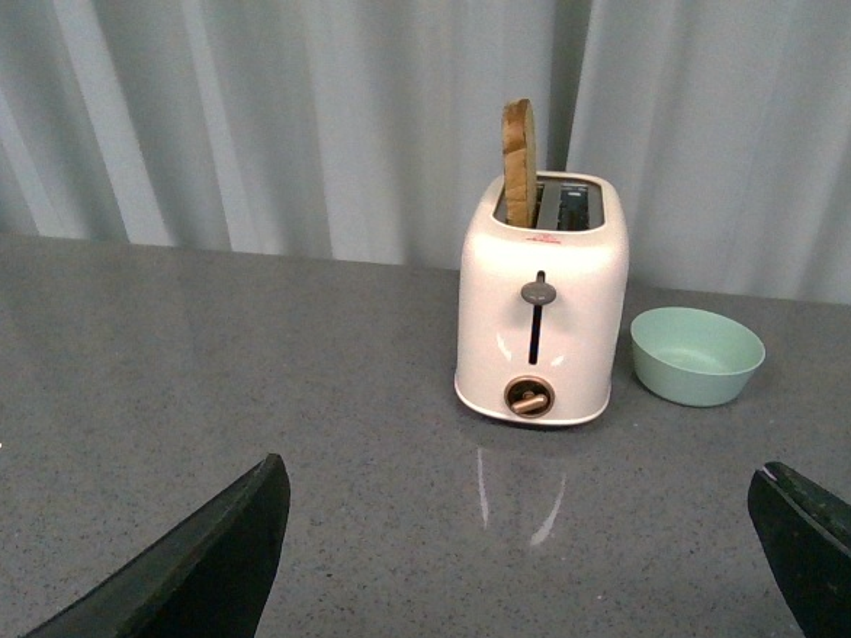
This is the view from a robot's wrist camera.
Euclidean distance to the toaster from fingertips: 30.2 cm
